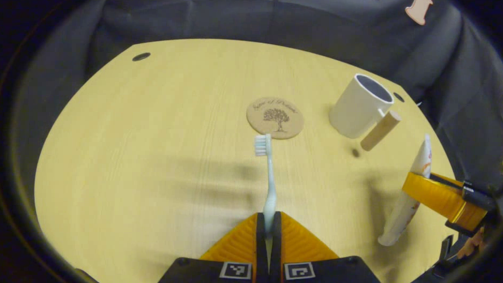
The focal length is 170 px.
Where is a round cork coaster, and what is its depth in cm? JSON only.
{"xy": [275, 116], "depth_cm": 29.0}
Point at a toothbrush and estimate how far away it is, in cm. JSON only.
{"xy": [263, 140], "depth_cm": 16.6}
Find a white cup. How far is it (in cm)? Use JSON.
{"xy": [365, 101], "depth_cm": 22.9}
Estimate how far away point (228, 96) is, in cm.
29.9
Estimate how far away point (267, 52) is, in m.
0.458
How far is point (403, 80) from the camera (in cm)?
60.5
